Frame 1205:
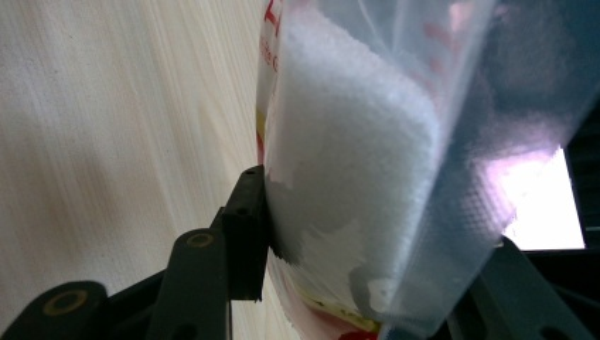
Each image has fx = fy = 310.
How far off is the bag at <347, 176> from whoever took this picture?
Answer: About 5.7 centimeters from the camera.
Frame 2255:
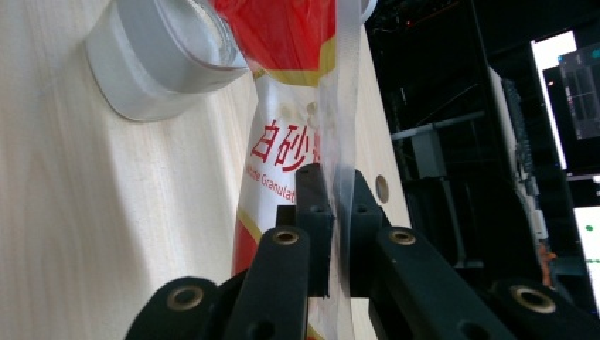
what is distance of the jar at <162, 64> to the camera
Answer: Somewhere near 16.9 centimeters.
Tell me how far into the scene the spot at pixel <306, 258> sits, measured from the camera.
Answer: Roughly 6.3 centimeters.
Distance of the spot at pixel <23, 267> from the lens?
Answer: Roughly 17.2 centimeters.
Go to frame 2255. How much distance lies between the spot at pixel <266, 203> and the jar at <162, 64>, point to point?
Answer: Around 10.2 centimeters, point to point.
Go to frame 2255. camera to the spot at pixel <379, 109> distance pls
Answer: The spot at pixel <379, 109> sits about 57.7 centimeters away.
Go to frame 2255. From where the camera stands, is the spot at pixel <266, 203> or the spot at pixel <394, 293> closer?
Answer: The spot at pixel <394, 293> is nearer the lens.
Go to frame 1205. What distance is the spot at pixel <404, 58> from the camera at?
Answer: Somewhere near 4.7 centimeters.
